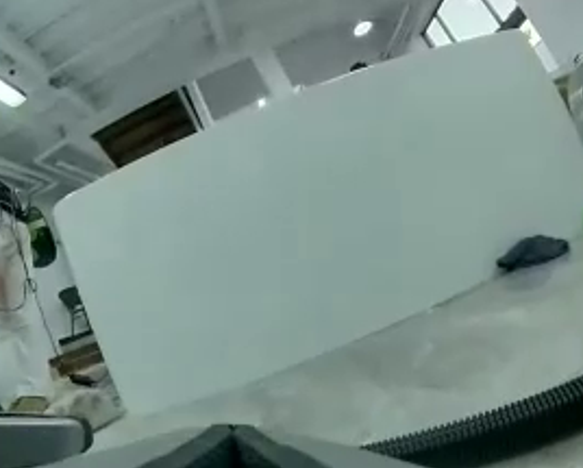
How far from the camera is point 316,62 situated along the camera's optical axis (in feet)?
17.687

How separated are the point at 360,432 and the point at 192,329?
0.446 m

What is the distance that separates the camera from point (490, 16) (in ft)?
18.778

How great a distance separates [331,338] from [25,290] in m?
1.395

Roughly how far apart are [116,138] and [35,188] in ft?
4.583

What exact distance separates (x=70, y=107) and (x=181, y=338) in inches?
152.77

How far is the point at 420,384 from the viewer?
0.410 m

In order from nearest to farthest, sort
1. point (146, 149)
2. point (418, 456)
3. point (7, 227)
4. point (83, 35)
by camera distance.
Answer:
point (418, 456)
point (7, 227)
point (83, 35)
point (146, 149)

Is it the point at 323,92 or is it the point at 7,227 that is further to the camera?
the point at 7,227

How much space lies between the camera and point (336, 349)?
0.686m

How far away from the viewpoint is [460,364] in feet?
1.364

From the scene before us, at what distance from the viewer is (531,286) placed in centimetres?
56.6

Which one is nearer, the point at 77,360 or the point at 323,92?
the point at 323,92

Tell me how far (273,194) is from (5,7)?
116.84 inches

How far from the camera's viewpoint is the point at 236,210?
0.710m

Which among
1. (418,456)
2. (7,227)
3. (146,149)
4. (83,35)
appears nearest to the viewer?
(418,456)

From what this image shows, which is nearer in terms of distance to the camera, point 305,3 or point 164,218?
point 164,218

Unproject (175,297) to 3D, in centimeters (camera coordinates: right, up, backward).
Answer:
(-25.5, -13.9, -68.3)

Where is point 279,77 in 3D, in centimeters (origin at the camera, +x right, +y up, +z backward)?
(-9.5, 174.1, -350.3)

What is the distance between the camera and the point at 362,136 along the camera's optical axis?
0.744 metres

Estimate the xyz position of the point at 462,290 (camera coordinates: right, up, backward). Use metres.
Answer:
(0.394, -0.123, -0.723)

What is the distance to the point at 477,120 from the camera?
771 millimetres

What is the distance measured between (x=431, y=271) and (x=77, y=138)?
13.961 ft
